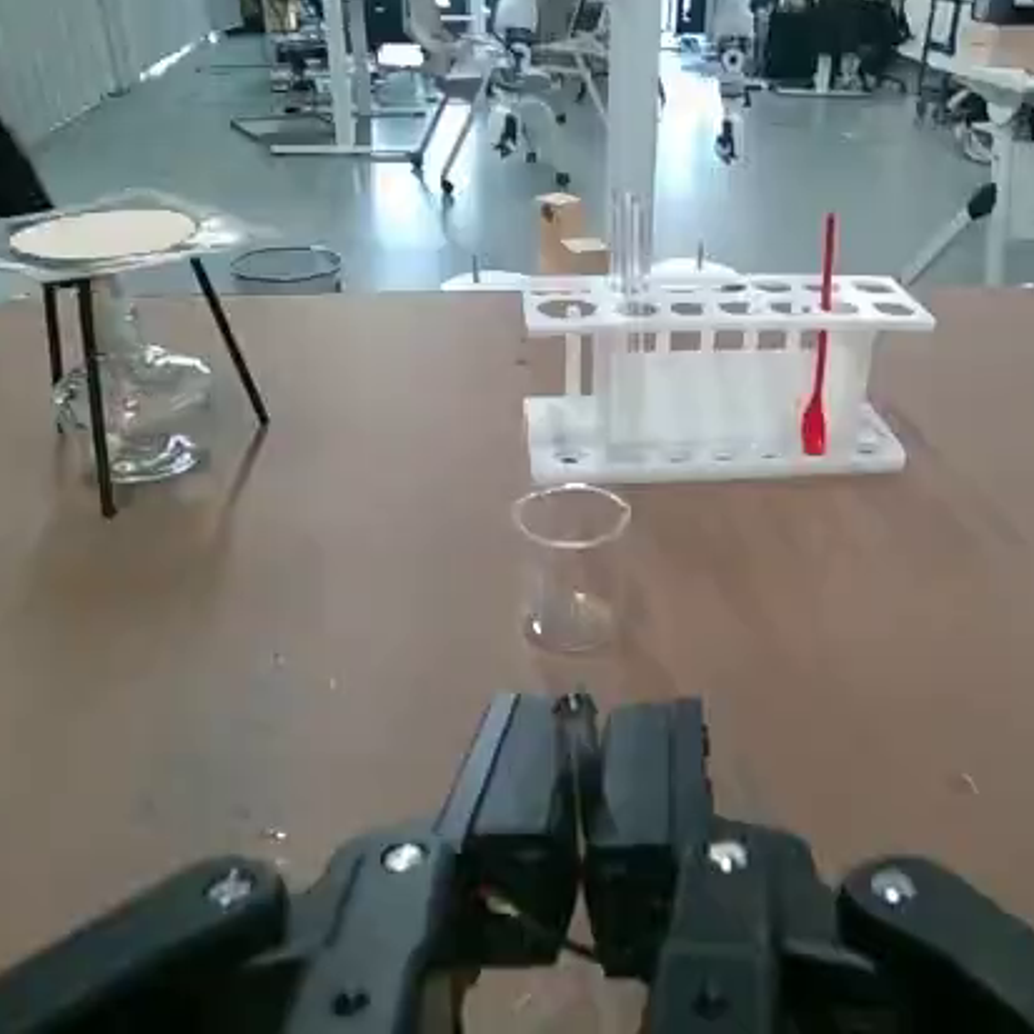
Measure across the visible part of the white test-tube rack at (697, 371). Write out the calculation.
Actual span ≈ 11.1 cm
Edges: (728, 281), (730, 479)
Span in pixels = sqrt((730 - 728)^2 + (479 - 281)^2) = 198 px
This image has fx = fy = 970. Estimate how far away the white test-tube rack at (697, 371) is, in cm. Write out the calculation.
Depth = focal length * actual span / span in pixels = 970 * 11.1 / 198 = 54.4 cm
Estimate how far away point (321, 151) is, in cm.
441.6
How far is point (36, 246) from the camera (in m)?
0.459
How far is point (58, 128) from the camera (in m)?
4.612
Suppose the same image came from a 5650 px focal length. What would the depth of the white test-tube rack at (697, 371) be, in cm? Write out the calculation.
Depth = focal length * actual span / span in pixels = 5650 * 11.1 / 198 = 316.7 cm
